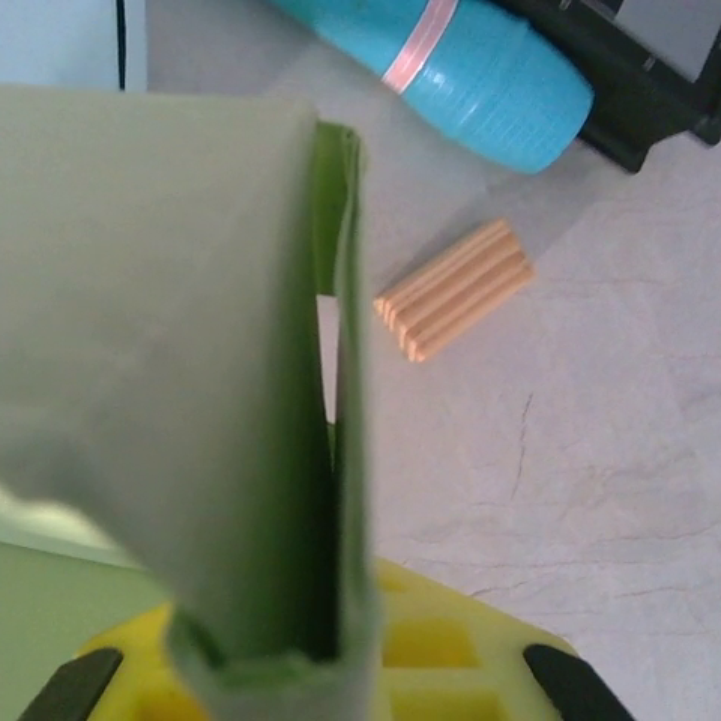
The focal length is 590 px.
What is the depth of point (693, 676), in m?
0.281
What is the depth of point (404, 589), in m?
0.077
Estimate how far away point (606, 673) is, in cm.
26.9
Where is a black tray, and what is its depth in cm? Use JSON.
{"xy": [655, 69], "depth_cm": 21.5}
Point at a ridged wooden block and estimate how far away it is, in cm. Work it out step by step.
Location: (455, 287)
Endpoints: (391, 333), (521, 246)
Span in pixels = sqrt((521 - 391)^2 + (333 - 246)^2) = 156 px
True span: about 6.3 cm
Distance from the camera = focal length * true span / span in pixels = 590 * 6.3 / 156 = 23.8 cm
